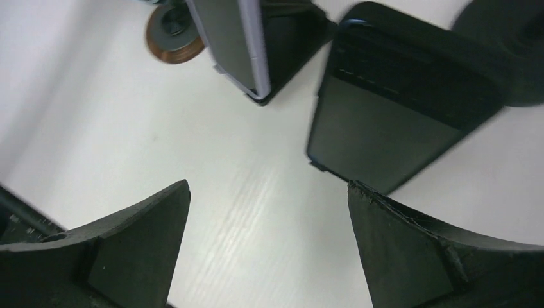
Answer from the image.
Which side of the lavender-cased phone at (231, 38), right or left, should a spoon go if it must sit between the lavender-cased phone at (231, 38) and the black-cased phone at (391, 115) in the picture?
right
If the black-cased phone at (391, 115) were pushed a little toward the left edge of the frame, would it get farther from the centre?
no
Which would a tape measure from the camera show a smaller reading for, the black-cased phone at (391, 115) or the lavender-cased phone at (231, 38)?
the black-cased phone
